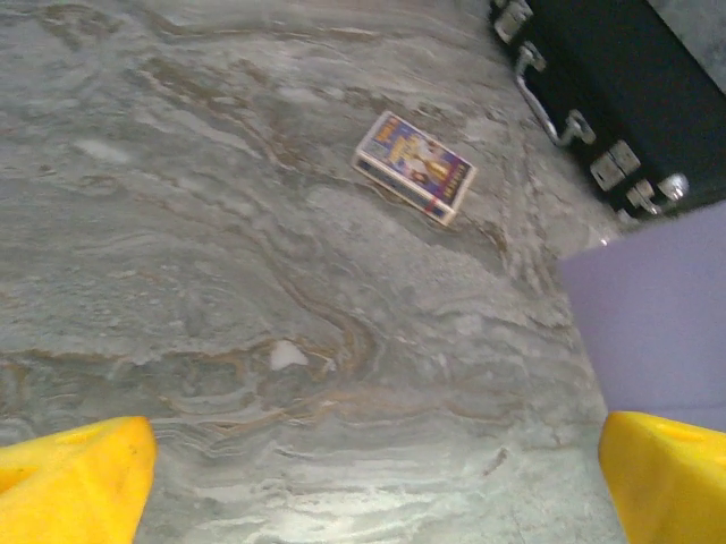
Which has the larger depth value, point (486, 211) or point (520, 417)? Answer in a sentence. My answer is point (486, 211).
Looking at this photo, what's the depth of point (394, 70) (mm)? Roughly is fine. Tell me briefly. 421 mm or so.
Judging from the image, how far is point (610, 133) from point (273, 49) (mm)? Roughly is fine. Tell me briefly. ~310 mm
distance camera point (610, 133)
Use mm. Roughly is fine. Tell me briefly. Approximately 402 mm.
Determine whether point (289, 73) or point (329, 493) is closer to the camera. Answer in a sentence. That's point (329, 493).
